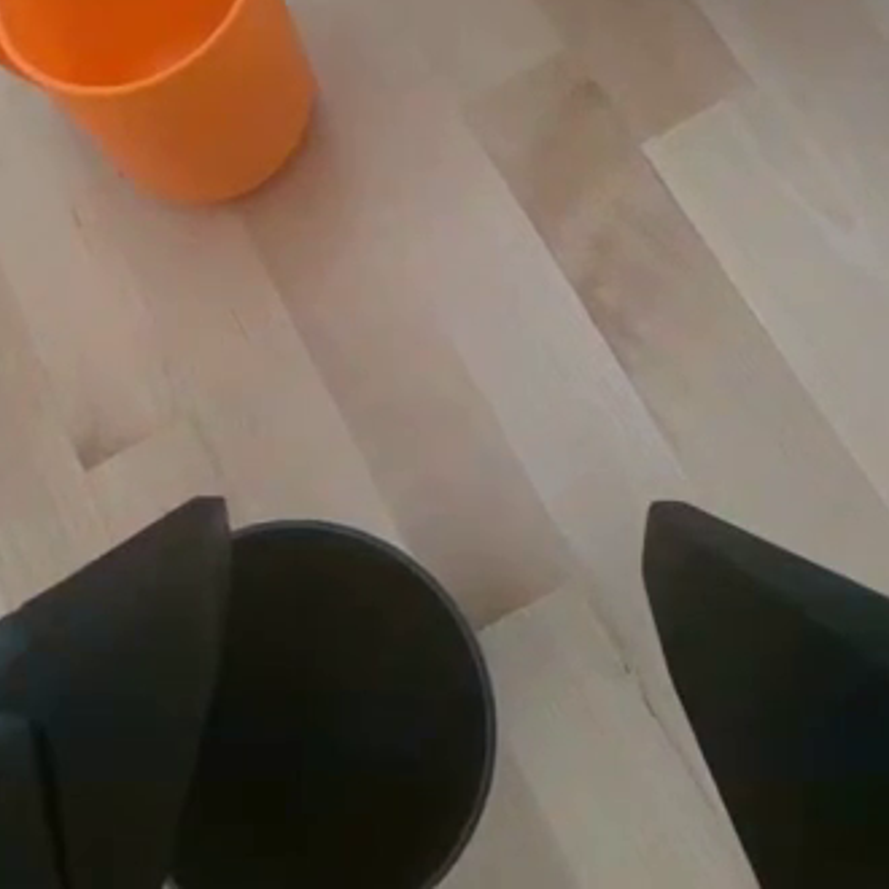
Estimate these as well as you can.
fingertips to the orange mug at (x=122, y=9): 10 centimetres left, 8 centimetres up, 24 centimetres forward
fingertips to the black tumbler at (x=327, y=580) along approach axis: 6 centimetres
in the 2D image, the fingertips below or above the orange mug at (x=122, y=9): below
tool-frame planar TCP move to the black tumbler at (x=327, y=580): 2 centimetres left, 4 centimetres down
